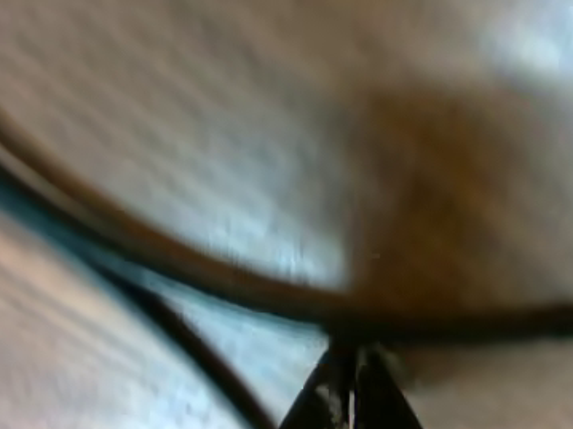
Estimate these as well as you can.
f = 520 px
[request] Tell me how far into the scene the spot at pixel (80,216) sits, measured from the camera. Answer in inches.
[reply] Around 3.7 in.
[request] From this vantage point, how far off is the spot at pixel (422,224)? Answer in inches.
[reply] Maybe 3.0 in.
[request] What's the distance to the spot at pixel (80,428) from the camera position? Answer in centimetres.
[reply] Maybe 12.3 cm.
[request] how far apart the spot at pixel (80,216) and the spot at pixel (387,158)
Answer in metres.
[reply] roughly 0.053 m
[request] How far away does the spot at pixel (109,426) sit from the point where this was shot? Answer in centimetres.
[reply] Close to 12.1 cm.
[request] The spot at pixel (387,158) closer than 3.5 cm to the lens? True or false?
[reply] False
